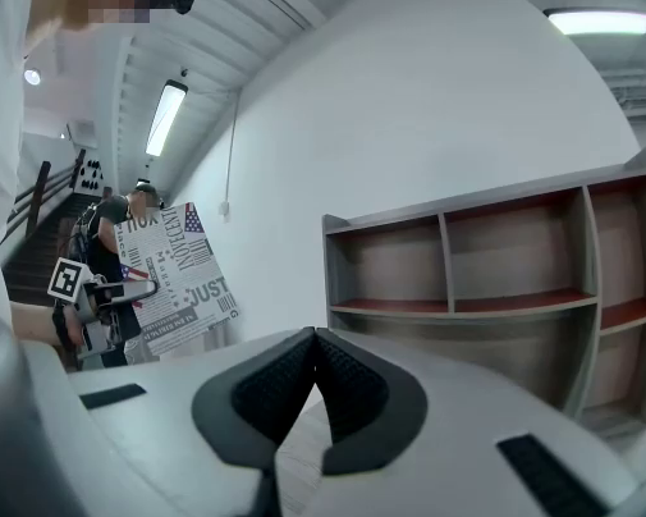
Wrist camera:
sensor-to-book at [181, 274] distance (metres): 0.301
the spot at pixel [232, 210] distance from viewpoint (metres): 1.256
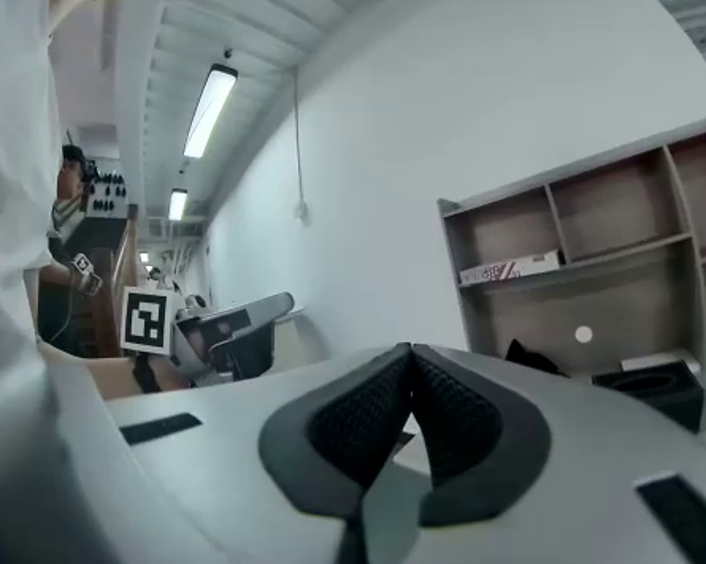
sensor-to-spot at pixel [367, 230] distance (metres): 1.109
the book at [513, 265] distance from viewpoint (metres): 0.486
